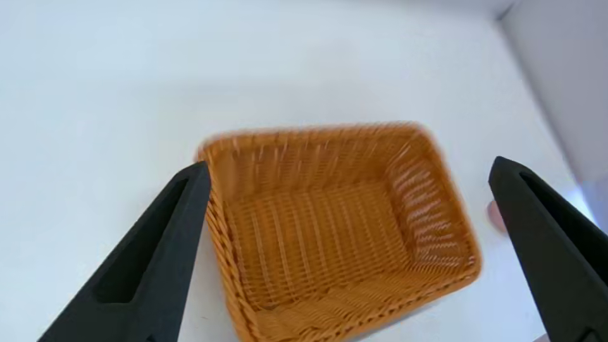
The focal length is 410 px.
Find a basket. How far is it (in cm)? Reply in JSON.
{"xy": [340, 231], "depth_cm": 47.2}
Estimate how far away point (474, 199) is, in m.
0.63
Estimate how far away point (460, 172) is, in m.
0.63
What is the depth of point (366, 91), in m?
0.59
